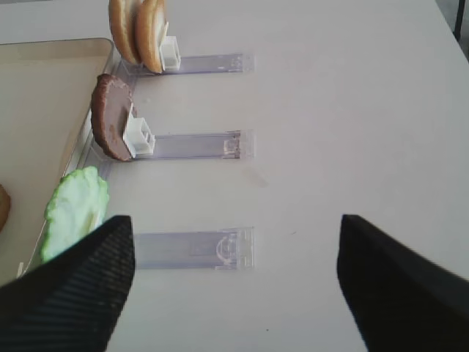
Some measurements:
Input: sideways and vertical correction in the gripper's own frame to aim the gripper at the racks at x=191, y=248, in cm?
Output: left 4.1, down 13.1
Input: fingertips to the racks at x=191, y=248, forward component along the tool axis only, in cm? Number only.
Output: 18.3
